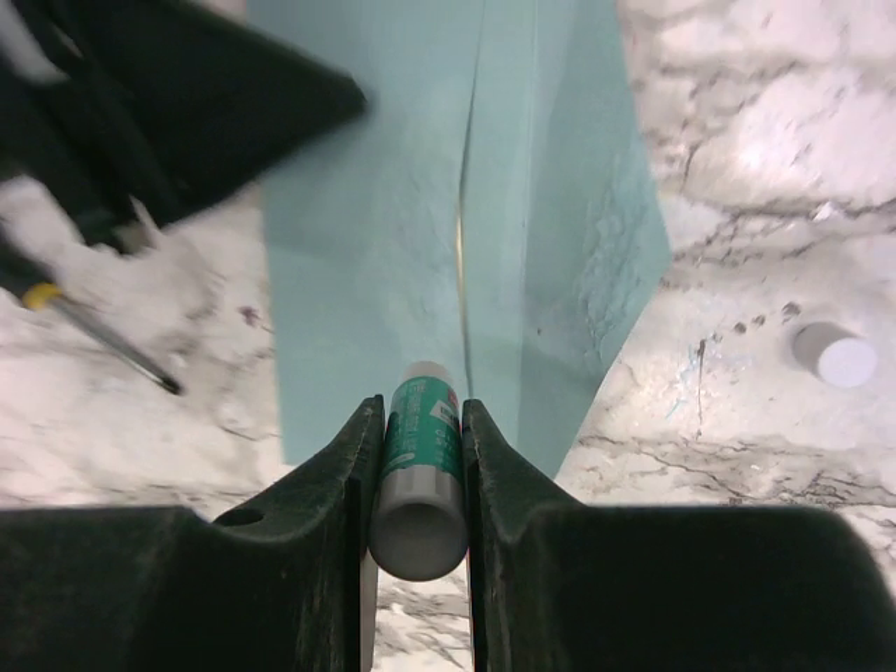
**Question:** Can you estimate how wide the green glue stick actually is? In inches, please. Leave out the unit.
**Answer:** 0.7

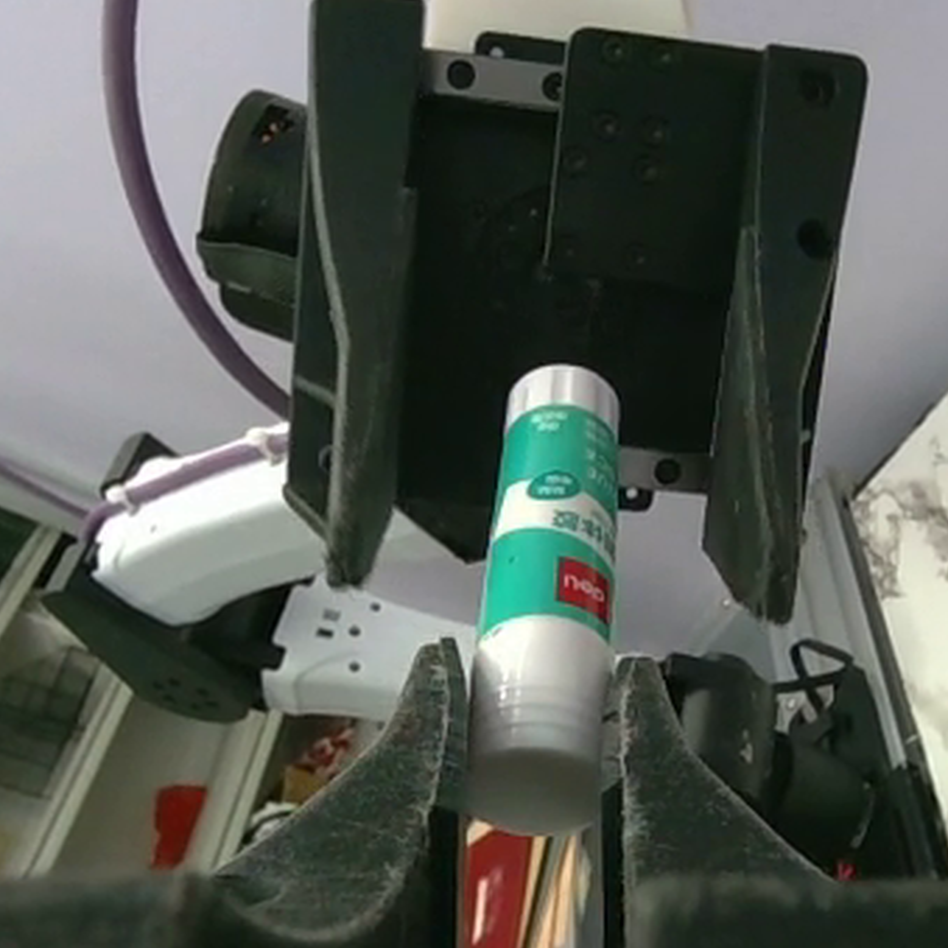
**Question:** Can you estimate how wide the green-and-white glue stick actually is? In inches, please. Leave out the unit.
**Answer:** 0.7

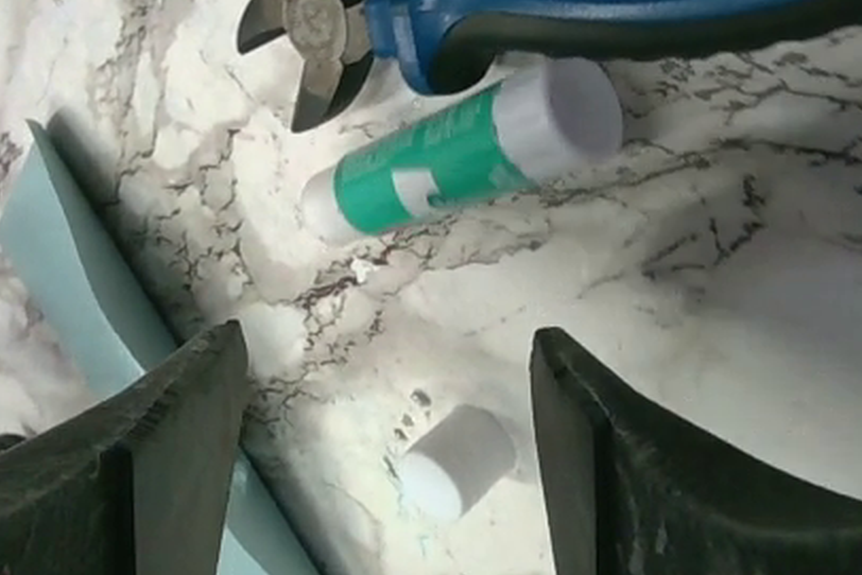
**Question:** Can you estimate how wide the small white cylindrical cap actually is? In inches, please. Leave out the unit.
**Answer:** 0.8

